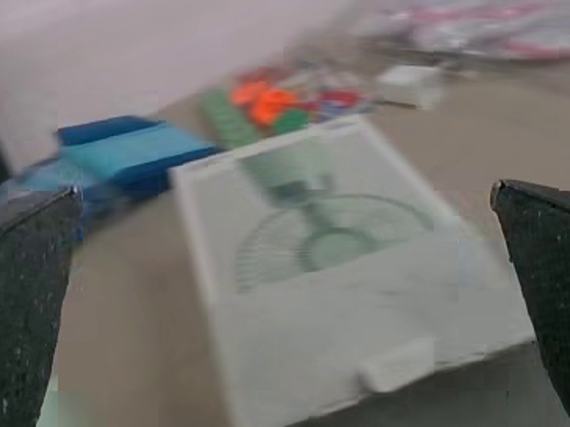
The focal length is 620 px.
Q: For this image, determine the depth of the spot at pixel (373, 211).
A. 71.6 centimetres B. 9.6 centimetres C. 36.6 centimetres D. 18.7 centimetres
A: C
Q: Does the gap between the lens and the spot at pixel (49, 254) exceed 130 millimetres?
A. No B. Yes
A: A
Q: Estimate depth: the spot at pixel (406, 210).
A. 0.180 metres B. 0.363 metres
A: B
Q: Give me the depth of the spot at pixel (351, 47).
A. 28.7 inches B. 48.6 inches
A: A
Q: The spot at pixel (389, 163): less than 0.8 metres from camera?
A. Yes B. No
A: A
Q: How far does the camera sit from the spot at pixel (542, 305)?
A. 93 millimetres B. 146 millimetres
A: A
